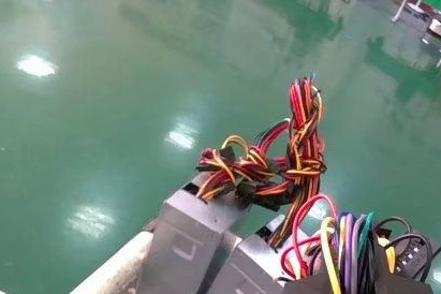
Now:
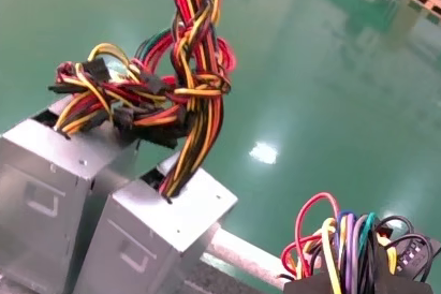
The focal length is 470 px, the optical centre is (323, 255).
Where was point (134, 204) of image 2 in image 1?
[253, 252]
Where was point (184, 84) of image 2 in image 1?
[294, 166]
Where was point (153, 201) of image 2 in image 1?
[265, 250]
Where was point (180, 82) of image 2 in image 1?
[291, 165]
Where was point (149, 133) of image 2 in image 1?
[261, 200]
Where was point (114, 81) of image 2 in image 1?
[239, 162]
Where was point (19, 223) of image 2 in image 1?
[163, 264]
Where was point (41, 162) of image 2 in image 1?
[189, 220]
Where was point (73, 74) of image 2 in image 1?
[212, 157]
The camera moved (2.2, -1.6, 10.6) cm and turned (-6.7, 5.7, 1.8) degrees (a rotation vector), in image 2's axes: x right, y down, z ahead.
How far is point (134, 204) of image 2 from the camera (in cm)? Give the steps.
In image 1: (253, 252)
Lens distortion: small
With the camera's turn undone = (253, 252) rotated by (6.7, -5.7, -1.8) degrees = (203, 199)
Shift in x = 203 - 134 = 69 px
Pixels from centre = 203 - 323 = -120 px
Depth = (focal length × move right - pixels from centre × move ahead) / shift = (470 × 2.2 - (-120) × 10.6) / 69 = (1034 - (-1272)) / 69 = 2306 / 69 = 33.4 cm
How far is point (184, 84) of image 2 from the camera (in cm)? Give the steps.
In image 1: (294, 166)
Lens distortion: small
With the camera's turn undone = (294, 166) rotated by (6.7, -5.7, -1.8) degrees = (241, 108)
Shift in x = 241 - 184 = 57 px
Pixels from centre = 241 - 323 = -82 px
Depth = (focal length × move right - pixels from centre × move ahead) / shift = (470 × 2.2 - (-82) × 10.6) / 57 = (1034 - (-869.2)) / 57 = 1903.2 / 57 = 33.4 cm
